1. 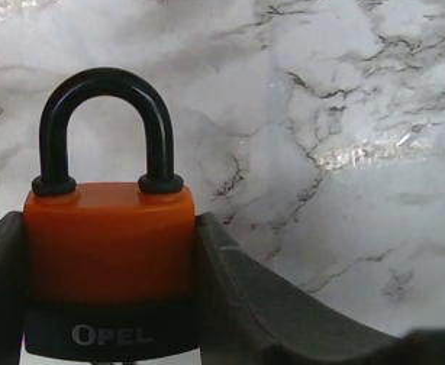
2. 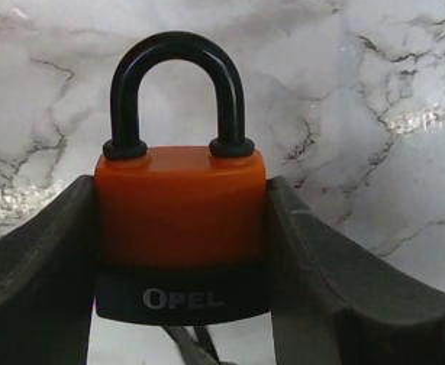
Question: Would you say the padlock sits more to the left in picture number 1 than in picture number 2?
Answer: Yes.

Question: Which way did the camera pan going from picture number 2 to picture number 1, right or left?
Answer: Right.

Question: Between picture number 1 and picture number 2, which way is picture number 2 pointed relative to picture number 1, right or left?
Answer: Left.

